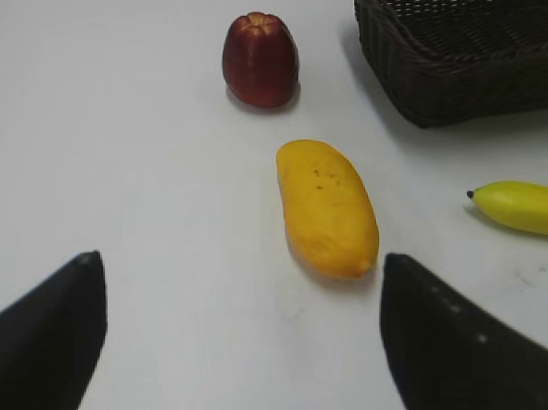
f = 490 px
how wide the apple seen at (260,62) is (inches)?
About 2.8 inches.
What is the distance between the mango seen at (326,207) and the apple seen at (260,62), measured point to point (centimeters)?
About 16.7 centimeters.
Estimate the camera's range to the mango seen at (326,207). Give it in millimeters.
About 340 millimeters.
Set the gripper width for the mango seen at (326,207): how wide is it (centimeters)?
About 6.3 centimeters.
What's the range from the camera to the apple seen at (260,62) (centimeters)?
About 44.7 centimeters.
